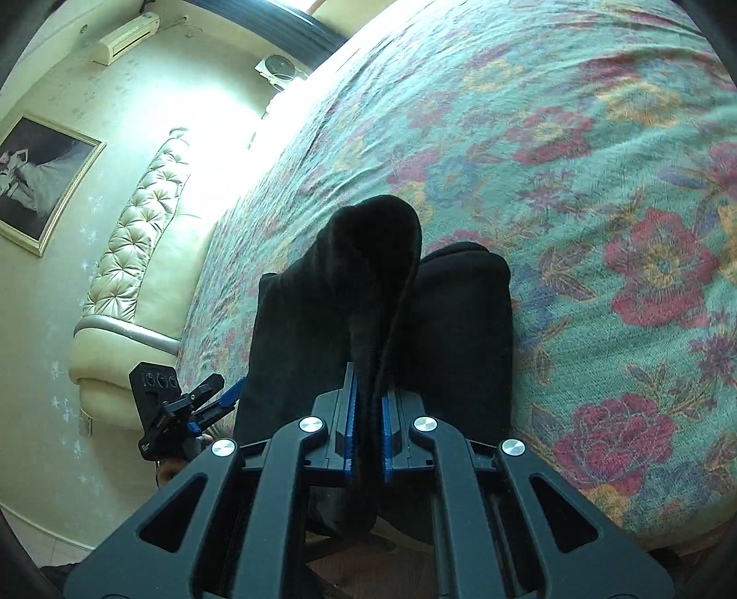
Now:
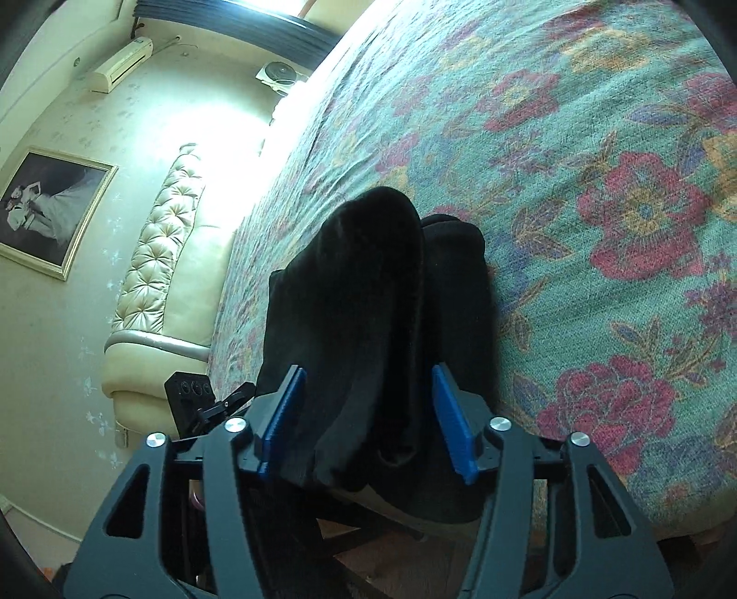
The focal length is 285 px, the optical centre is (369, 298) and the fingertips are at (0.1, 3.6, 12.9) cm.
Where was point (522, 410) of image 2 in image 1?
[539, 439]
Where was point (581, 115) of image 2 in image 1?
[613, 165]
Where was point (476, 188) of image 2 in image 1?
[503, 219]
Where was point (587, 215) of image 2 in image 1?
[612, 263]
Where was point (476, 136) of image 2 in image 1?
[505, 165]
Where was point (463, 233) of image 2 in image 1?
[491, 265]
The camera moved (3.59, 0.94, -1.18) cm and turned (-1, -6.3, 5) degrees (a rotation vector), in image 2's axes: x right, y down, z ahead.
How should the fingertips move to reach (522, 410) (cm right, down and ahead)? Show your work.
Same point in image 1: (539, 439)
Lens distortion: too large to triangulate
Depth by eye ≈ 12.9 cm
Right of the camera ≈ 8.3 cm
Down from the camera ≈ 6.0 cm
From the fingertips = (right, down, depth) - fingertips = (8.3, 6.0, 12.9) - (0.1, 3.6, 12.9) = (8.2, 2.4, 0.0) cm
Between the fingers? no
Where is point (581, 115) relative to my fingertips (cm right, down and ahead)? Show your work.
Same point in image 1: (613, 165)
Lens distortion: too large to triangulate
Depth by eye ≈ 12.0 cm
Right of the camera ≈ 14.3 cm
Down from the camera ≈ -12.3 cm
From the fingertips = (right, down, depth) - fingertips = (14.3, -12.3, 12.0) - (0.1, 3.6, 12.9) = (14.2, -15.9, -0.9) cm
Between the fingers? no
